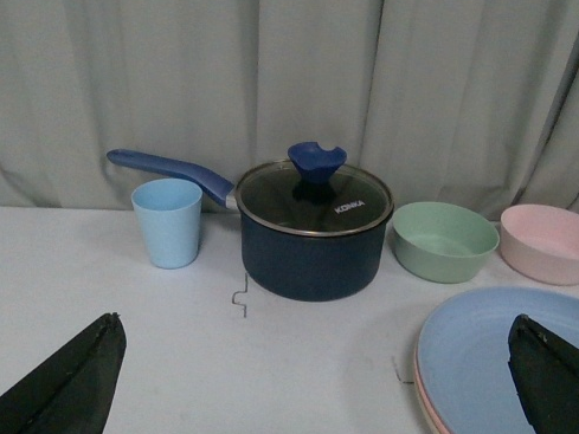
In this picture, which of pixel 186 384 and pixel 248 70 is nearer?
pixel 186 384

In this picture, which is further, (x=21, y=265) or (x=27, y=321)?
(x=21, y=265)

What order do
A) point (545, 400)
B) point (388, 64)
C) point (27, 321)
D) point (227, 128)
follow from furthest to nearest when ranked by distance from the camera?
point (227, 128)
point (388, 64)
point (27, 321)
point (545, 400)

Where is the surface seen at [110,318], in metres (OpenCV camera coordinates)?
(-0.036, 0.021, 0.093)

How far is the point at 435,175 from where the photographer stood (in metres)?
0.602

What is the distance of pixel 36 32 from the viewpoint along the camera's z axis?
476mm

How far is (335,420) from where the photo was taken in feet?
1.220

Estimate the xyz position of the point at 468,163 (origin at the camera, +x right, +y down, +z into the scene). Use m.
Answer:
(0.224, -0.067, 0.604)

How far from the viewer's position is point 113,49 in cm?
50.6

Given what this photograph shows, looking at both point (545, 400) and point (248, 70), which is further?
point (248, 70)

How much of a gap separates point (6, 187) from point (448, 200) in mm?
587

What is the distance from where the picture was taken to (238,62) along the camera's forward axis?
511 mm

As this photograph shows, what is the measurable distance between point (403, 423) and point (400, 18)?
0.379 meters

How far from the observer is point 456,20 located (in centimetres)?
48.8

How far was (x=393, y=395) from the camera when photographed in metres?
0.395

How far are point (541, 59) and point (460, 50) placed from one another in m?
0.097

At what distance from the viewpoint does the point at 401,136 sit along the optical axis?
56.5 cm

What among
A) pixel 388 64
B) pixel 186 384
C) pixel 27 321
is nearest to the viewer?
pixel 186 384

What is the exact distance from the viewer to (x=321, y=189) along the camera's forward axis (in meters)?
0.512

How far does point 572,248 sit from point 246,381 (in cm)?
44.6

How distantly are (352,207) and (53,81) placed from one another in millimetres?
353

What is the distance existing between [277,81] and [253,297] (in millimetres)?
238

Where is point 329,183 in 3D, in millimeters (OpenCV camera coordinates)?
(44, -36, 523)
